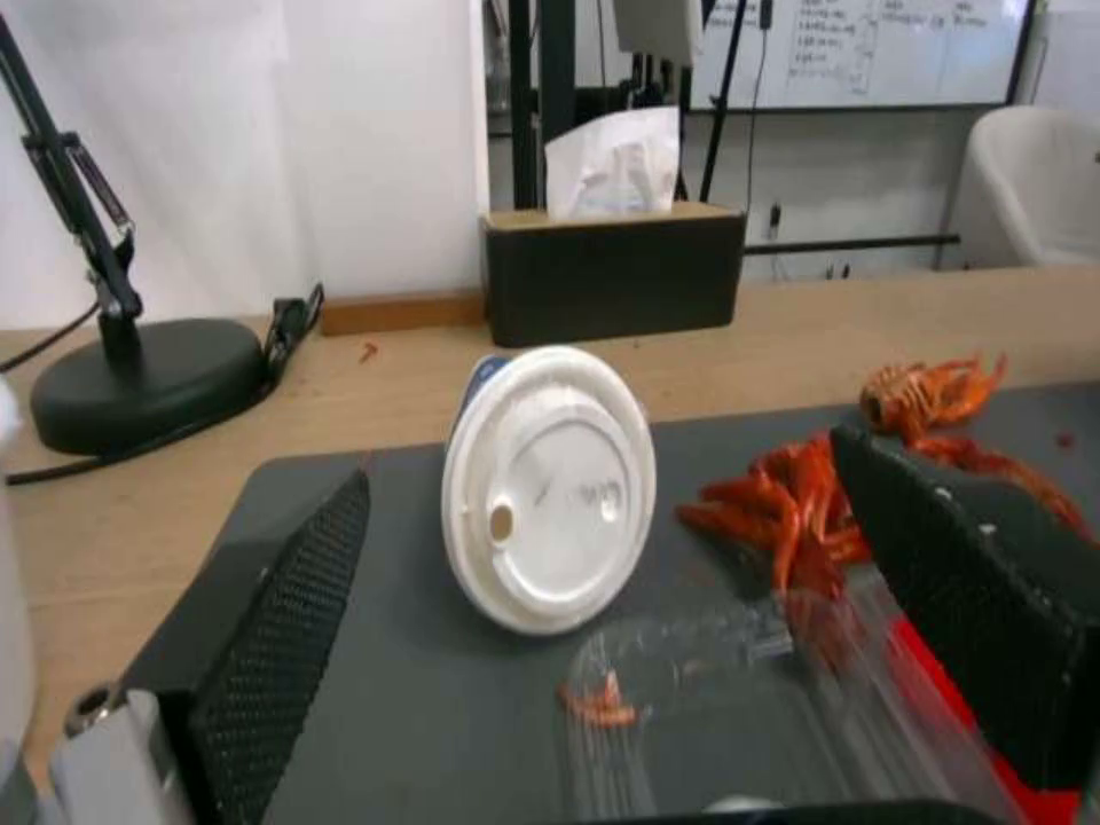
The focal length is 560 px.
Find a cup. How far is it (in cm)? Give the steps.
Location: (547, 486)
Opposite edges: (440, 491), (655, 491)
Span in pixels = 655 − 440 = 215 px
Physical span ≈ 8.7 cm
Distance from the camera = focal length × physical span / span in pixels = 560 × 8.7 / 215 = 22.7 cm
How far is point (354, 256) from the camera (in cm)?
51.7
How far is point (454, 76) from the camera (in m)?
0.476
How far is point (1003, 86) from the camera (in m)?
2.549
